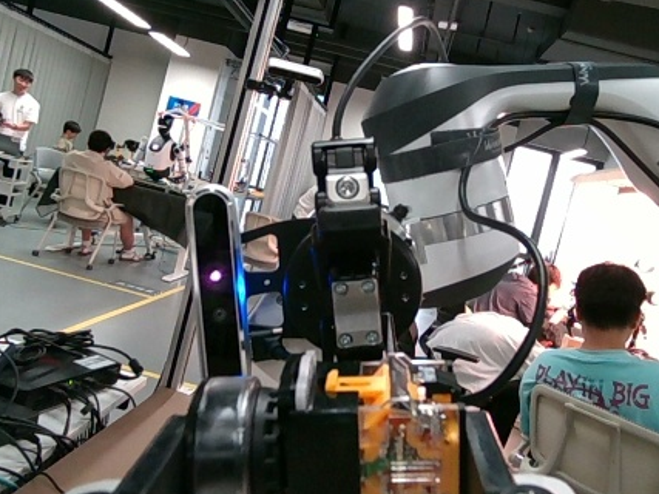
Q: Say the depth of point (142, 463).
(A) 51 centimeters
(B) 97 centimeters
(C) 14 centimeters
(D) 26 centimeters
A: C
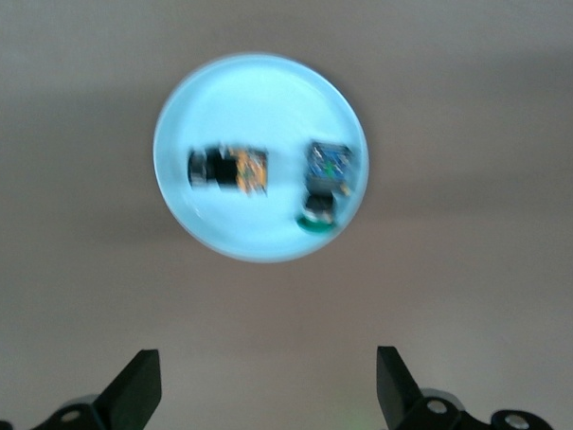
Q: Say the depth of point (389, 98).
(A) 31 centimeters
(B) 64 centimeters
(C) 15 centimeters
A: A
